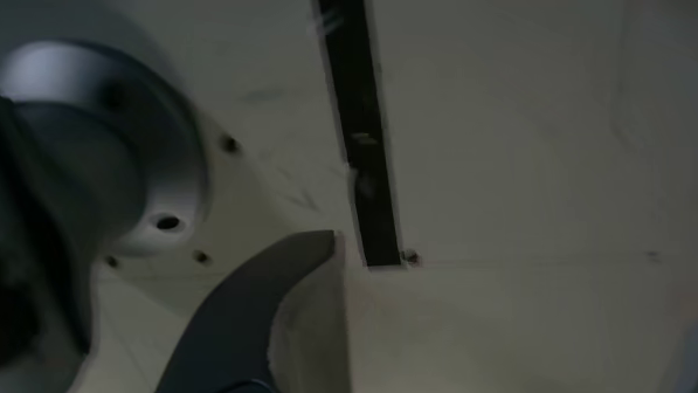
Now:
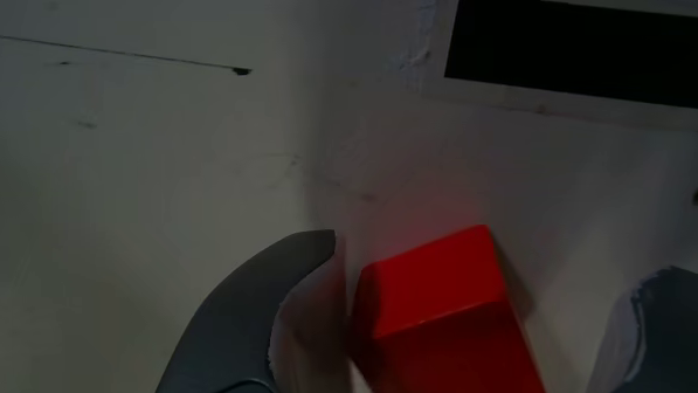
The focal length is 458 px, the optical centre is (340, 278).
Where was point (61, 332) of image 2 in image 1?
out of view
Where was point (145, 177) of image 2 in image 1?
[563, 318]
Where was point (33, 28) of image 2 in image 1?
[512, 260]
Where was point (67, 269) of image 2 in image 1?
[490, 371]
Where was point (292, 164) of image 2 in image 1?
[666, 300]
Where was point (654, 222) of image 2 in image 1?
out of view
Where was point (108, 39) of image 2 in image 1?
[558, 258]
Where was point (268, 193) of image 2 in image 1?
[645, 316]
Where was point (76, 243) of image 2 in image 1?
[502, 357]
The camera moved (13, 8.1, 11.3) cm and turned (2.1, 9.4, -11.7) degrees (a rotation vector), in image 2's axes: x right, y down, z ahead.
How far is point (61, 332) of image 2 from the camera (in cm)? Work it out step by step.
Match in image 1: out of view, so can't triangulate
Estimated depth ≈ 18.2 cm
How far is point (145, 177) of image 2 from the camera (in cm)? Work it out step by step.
Match in image 1: (563, 318)
Lens distortion: small
Corrected for the turn = (563, 318) rotated by (-2.1, -9.4, 11.7) degrees = (464, 367)
Disparity in x = 464 - 145 = 319 px
Pixels from centre = 464 - 340 = 124 px
Depth = (focal length × move right - pixels from centre × move ahead) / disparity = (458 × 13 - 124 × 11.3) / 319 = (5954 - 1401.2) / 319 = 4552.8 / 319 = 14.3 cm
